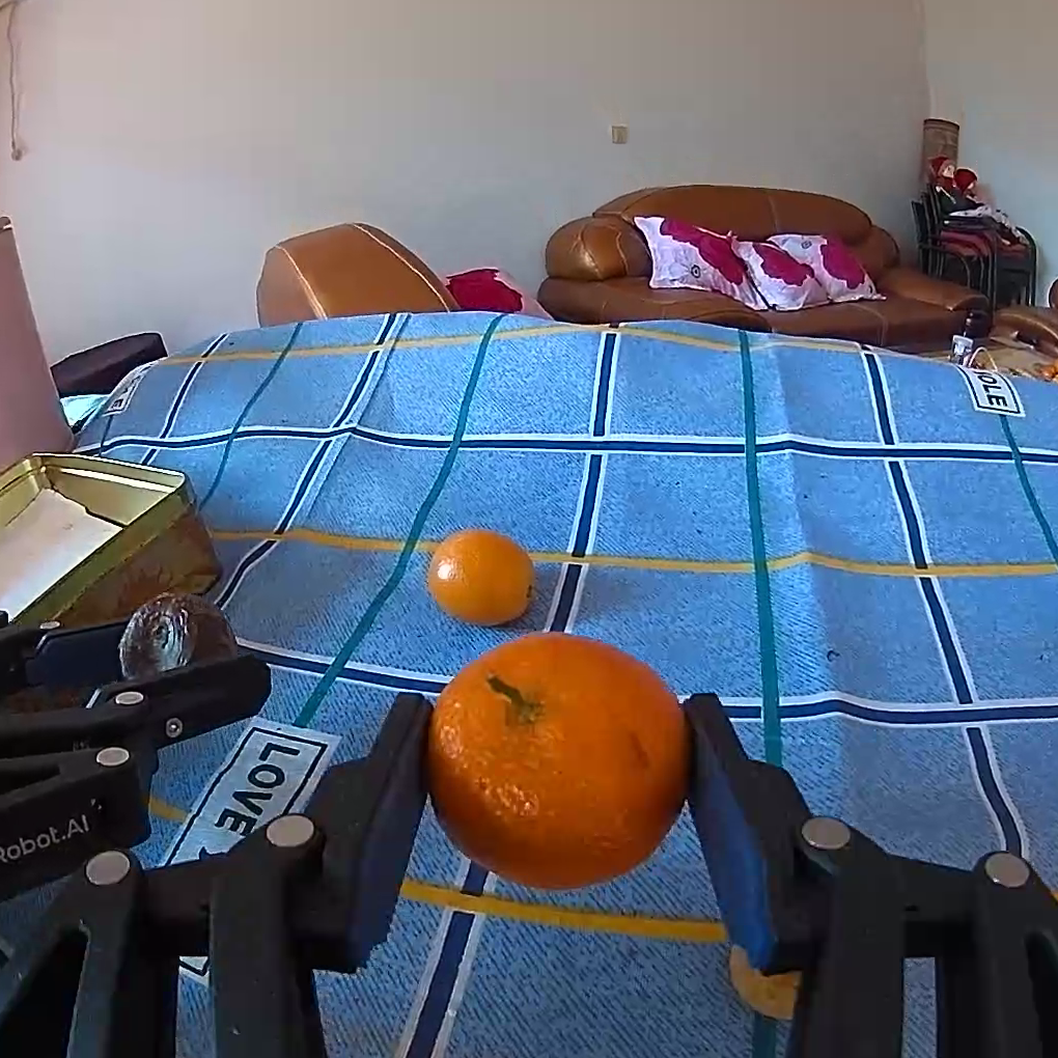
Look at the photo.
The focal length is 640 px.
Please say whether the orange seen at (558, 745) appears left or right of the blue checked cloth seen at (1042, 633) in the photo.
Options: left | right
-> left
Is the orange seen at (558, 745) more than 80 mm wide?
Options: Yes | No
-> No
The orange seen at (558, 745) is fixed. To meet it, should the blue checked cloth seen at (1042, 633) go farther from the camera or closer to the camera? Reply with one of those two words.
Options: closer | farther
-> closer
